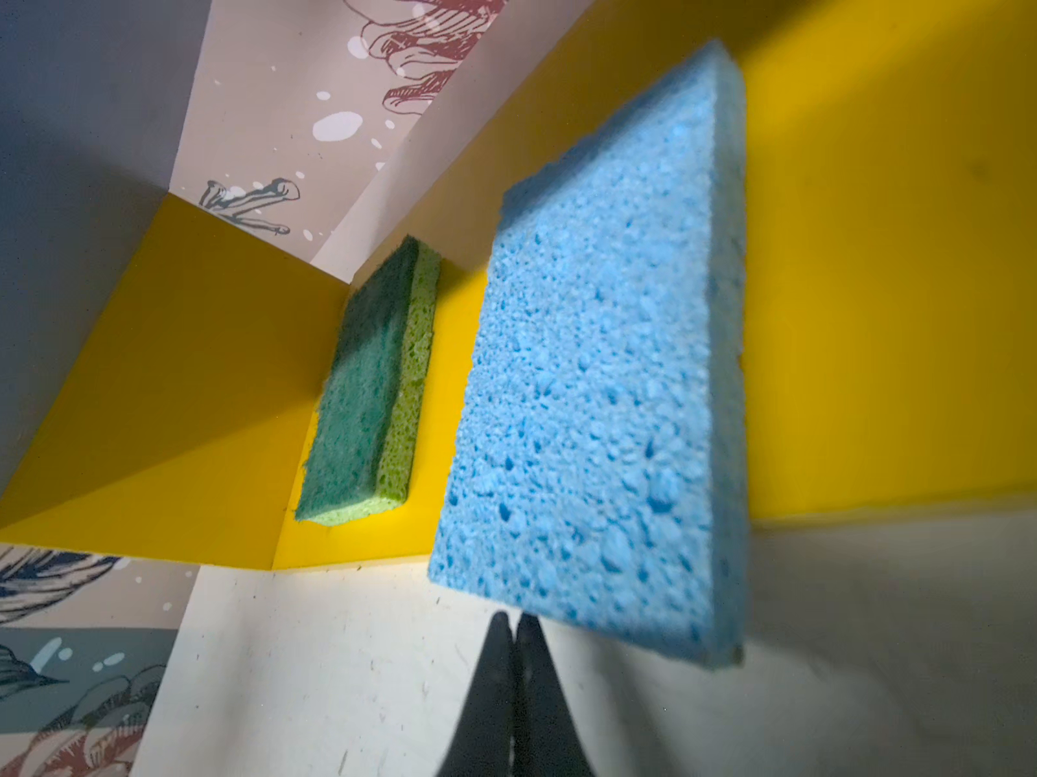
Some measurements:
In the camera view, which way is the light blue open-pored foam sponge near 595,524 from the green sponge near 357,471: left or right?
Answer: Right.
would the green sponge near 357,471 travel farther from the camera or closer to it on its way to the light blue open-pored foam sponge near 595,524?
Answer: Closer.
